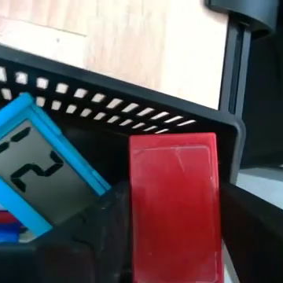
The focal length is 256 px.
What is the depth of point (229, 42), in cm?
16.9
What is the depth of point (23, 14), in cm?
12.2
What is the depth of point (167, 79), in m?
0.154
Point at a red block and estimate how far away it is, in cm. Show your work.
Location: (174, 206)
Edges: (132, 210), (220, 207)
Size in the image = √((220 - 132)² + (210 - 207)²) = 88 px
True size ≈ 3.2 cm
Depth = focal length · true size / size in the image = 256 · 3.2 / 88 = 9.3 cm
